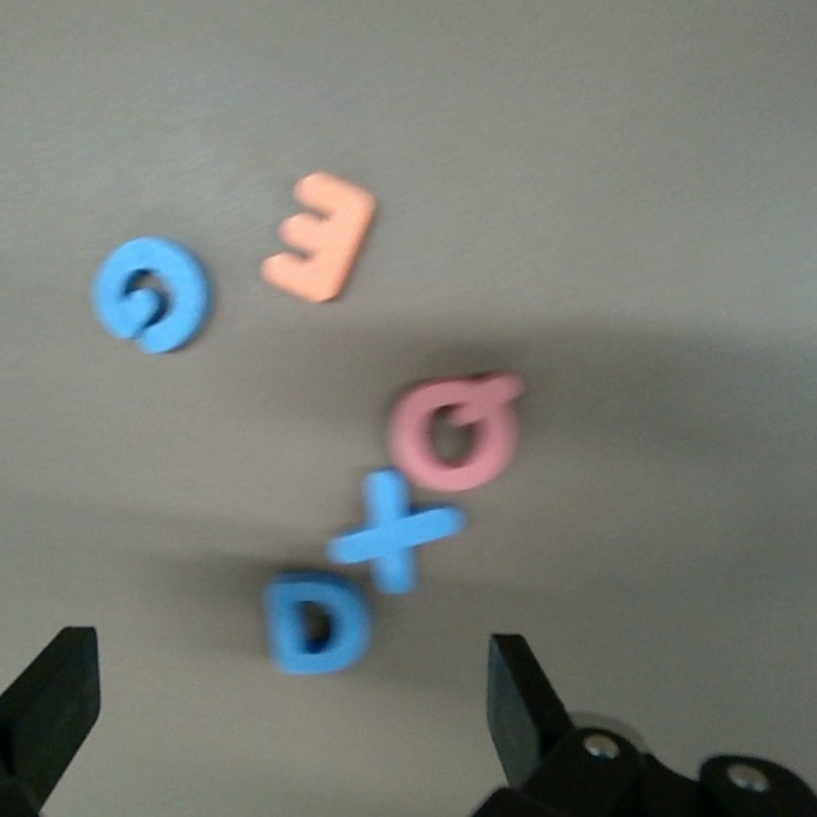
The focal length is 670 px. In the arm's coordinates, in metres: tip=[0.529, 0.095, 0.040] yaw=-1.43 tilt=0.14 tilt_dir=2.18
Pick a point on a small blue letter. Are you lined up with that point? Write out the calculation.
Small blue letter: at (302, 655)
Going straight down, the gripper lands at: (317, 597)
Gap right in the image ≈ -0.005 m
Gap up in the image ≈ -0.020 m
Image right, in the arm's axes = (cos(yaw), sin(yaw)) = (cos(-1.43), sin(-1.43)) = (0.140, -0.990)
Image up, in the arm's axes = (-sin(yaw), cos(yaw)) = (0.990, 0.140)
Move = gap right * image right + gap up * image up = -0.005 * (0.140, -0.990) + (-0.020) * (0.990, 0.140) = (-0.021, 0.002) m
Target = tip + move = (0.529, 0.095) + (-0.021, 0.002) = (0.508, 0.097) m
Distance to move = sqrt((-0.021)^2 + 0.002^2) = 0.021 m
Lined up (within 0.02 m)? 0.021 >= 0.02, so no
